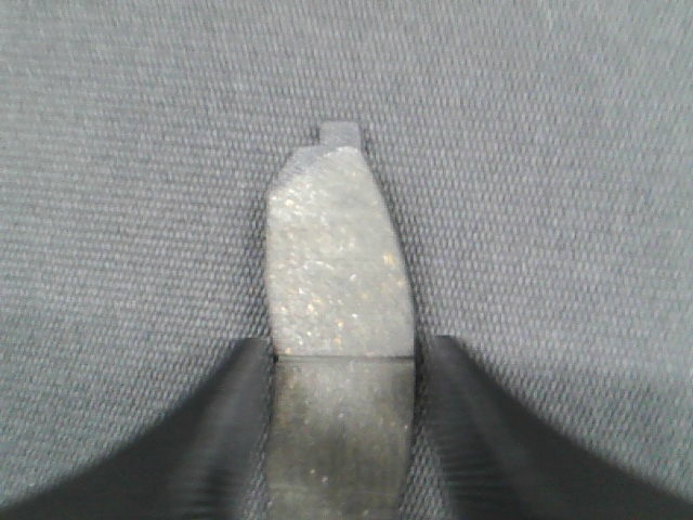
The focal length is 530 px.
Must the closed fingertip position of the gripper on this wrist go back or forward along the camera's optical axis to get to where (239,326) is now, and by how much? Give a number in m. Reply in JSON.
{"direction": "forward", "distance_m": 0.028}

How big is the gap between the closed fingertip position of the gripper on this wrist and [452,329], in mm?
34

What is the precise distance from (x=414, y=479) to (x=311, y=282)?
5.6 cm

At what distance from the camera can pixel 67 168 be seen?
0.443ft

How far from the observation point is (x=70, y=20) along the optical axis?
0.498 ft

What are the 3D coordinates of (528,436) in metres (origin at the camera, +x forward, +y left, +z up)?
(0.078, -0.027, -0.028)

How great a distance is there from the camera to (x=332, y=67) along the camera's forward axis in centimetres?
14.2

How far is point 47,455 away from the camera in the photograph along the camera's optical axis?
0.441 ft

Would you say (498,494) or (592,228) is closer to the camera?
(498,494)

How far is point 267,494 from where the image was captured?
121 millimetres

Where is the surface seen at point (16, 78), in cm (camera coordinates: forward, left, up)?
(15.1, 9.2, 4.6)

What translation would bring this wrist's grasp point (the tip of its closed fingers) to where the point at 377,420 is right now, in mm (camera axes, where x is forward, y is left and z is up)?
(4, -7, -12)

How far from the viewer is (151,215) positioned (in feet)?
0.422

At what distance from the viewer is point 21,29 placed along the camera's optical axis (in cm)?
15.5

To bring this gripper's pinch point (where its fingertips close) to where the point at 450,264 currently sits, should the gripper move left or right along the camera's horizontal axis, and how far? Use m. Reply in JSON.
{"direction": "right", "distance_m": 0.027}

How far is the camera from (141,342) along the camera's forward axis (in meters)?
0.151

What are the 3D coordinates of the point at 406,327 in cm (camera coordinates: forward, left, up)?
(11.9, -1.4, -1.9)

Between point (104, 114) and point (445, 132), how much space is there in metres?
0.088

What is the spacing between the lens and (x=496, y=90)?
0.455ft

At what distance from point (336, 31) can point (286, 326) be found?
0.080 meters

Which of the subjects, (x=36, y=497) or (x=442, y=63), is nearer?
(x=36, y=497)

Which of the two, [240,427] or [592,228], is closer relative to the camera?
[240,427]

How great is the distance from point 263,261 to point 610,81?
100 mm

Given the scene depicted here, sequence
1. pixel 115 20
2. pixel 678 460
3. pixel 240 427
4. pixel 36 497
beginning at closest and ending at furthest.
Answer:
pixel 36 497 → pixel 240 427 → pixel 678 460 → pixel 115 20

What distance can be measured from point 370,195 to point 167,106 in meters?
0.061

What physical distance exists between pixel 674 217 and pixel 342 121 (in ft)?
0.285

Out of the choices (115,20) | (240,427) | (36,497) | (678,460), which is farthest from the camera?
(115,20)
